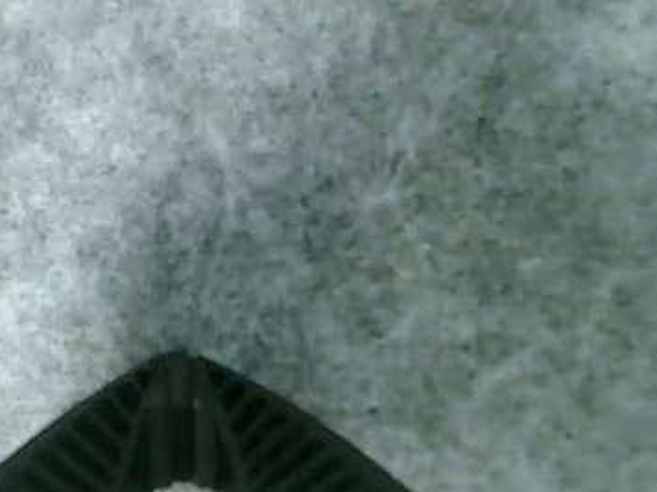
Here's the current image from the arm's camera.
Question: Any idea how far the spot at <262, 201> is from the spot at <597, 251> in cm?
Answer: 4.7 centimetres

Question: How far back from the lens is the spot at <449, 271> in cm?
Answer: 11.8 centimetres

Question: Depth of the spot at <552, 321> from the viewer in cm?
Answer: 12.2 centimetres

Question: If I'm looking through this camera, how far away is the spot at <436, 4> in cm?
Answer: 11.0 centimetres

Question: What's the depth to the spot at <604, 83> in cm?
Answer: 11.6 centimetres

